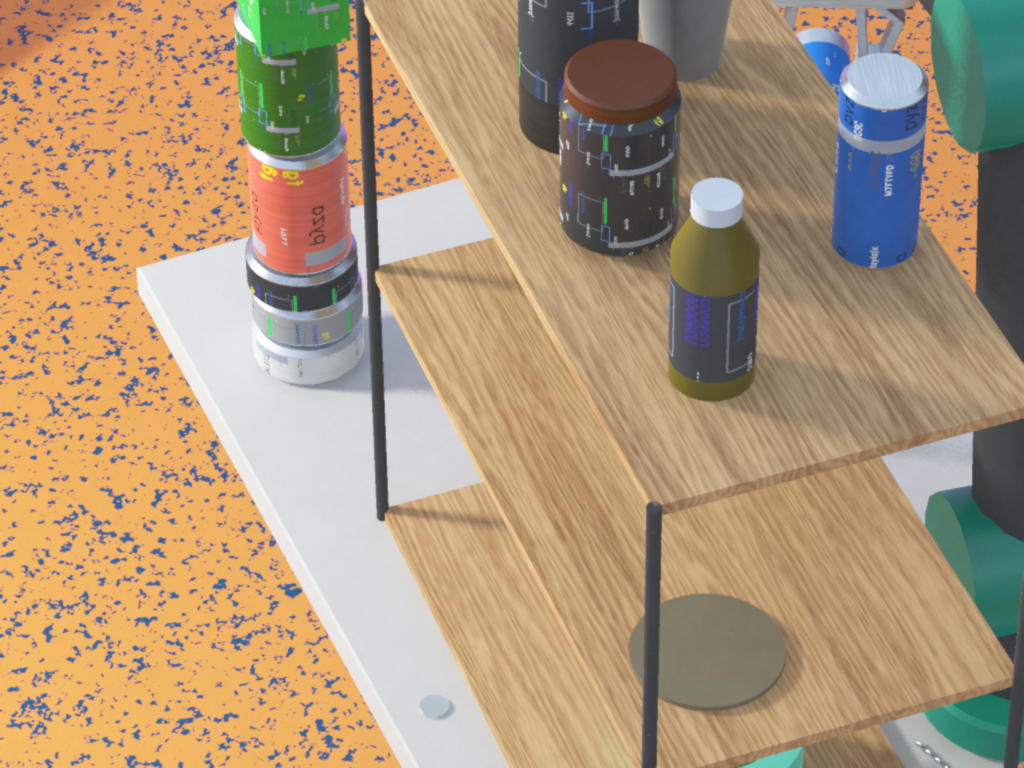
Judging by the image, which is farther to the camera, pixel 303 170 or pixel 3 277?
pixel 3 277

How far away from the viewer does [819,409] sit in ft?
8.322

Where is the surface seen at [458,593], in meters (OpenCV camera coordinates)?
(-0.039, 0.152, 3.089)

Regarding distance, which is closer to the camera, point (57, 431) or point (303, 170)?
point (303, 170)

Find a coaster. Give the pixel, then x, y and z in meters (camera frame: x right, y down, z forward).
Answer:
(712,652), at (0.127, 0.171, 2.711)

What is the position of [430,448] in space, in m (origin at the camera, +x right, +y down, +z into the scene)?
(-0.061, 0.049, 3.215)

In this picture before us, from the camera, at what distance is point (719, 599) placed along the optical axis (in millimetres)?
2746

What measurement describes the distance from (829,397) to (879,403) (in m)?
0.030

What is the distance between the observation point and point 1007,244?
274.8 cm

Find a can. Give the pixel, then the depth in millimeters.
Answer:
(301, 208), 3153 millimeters

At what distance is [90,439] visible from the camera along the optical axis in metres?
4.484

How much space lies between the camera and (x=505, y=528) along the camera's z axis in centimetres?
313.8

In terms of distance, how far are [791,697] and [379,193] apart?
215.5 cm

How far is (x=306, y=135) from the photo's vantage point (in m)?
3.115

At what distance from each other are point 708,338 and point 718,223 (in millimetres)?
80

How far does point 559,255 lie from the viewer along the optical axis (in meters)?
2.642

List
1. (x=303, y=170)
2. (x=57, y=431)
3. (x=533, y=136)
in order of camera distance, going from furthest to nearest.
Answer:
(x=57, y=431), (x=303, y=170), (x=533, y=136)

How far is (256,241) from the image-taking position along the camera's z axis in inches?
126.08

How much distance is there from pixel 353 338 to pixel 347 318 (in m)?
0.023
